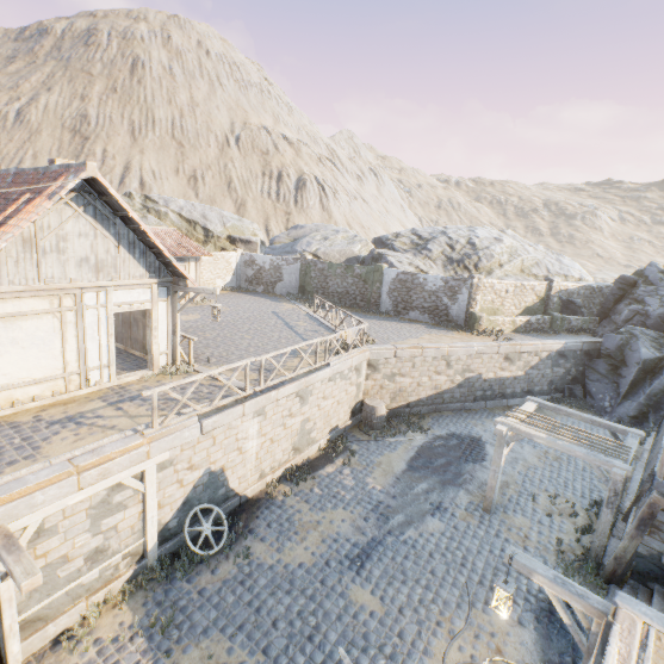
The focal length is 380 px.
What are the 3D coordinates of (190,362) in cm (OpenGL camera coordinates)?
(-486, -104, -1286)

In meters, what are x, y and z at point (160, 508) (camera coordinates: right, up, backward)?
(-4.14, -4.23, -9.15)

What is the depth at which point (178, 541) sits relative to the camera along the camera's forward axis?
31.9 feet

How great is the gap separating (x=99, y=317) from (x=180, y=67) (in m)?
77.8

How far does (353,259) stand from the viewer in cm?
3032

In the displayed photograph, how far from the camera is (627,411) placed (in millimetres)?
19644

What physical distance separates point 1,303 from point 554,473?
60.1ft

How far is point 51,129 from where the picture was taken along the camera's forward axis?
167ft

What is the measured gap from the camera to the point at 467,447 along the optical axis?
16.3m

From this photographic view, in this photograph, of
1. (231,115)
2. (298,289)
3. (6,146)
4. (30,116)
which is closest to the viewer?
(298,289)

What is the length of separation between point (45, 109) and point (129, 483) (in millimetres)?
67838

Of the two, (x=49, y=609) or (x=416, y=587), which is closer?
(x=49, y=609)

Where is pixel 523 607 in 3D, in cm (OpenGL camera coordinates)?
(445, -640, -936)

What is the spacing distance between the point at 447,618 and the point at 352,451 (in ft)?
21.4

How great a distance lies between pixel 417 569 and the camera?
10064 millimetres

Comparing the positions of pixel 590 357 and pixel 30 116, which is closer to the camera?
pixel 590 357

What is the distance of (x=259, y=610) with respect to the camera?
8511mm

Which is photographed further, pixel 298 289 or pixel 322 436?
pixel 298 289

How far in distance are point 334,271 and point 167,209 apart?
51.5 feet

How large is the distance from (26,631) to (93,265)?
26.0 ft

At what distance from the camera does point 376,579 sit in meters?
9.61

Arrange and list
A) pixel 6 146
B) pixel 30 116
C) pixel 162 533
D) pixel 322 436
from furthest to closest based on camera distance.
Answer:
pixel 30 116, pixel 6 146, pixel 322 436, pixel 162 533

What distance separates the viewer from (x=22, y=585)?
534cm
